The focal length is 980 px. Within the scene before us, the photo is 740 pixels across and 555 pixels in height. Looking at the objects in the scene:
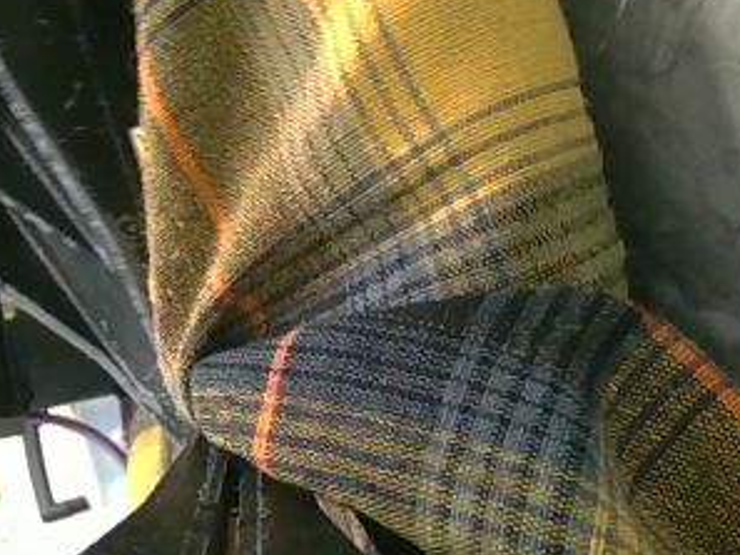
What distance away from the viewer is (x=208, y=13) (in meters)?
0.126

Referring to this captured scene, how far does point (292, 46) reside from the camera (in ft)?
0.405

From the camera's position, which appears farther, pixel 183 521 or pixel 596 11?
pixel 596 11

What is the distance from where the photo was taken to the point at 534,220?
113 mm

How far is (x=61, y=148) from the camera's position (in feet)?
0.468

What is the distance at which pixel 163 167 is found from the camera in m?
0.125

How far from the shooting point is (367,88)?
117 millimetres

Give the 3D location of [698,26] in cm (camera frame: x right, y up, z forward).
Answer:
(4.0, 3.1, 12.5)

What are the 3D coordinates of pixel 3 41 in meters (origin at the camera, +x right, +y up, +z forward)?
(-0.052, 0.033, 0.135)

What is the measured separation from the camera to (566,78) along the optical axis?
121 mm

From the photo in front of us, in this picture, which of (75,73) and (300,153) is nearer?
(300,153)

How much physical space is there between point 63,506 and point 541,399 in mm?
1481

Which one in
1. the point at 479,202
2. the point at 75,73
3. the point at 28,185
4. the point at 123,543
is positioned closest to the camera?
the point at 123,543

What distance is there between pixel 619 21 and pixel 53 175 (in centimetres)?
9.1

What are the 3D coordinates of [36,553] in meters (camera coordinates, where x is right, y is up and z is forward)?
(-0.850, -0.704, 2.400)

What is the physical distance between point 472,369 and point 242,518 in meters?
0.029

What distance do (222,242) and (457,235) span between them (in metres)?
0.030

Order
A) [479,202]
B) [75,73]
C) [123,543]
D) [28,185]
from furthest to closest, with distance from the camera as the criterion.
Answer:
[28,185] > [75,73] > [479,202] > [123,543]

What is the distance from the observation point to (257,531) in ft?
0.317

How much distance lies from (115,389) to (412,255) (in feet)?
1.537

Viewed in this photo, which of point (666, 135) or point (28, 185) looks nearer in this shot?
point (666, 135)

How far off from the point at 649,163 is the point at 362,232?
0.146ft

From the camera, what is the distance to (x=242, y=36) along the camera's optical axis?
0.125m
